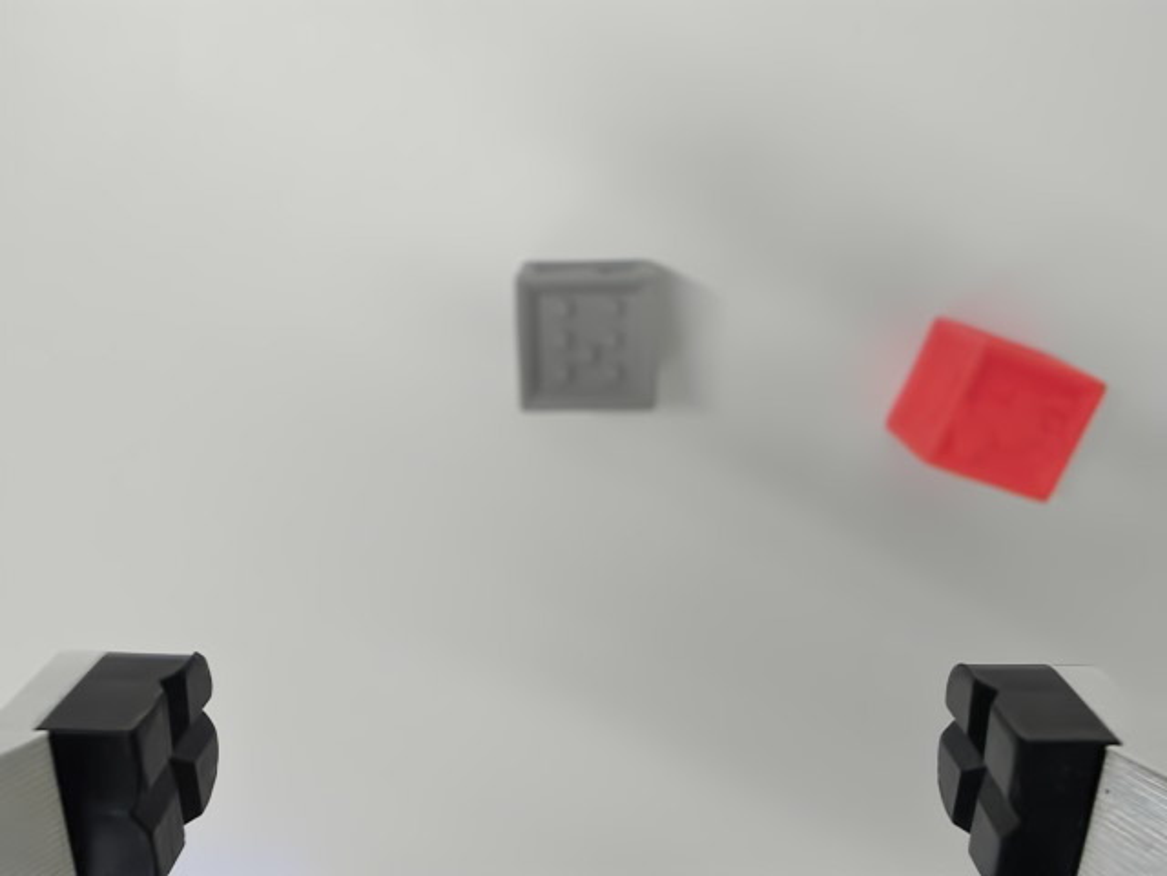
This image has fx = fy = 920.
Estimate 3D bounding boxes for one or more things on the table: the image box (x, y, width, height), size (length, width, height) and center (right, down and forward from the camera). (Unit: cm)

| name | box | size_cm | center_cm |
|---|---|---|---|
| red cube | [888, 318, 217, 182] | [5.9, 5.4, 5.2] | [17.0, -1.5, 39.1] |

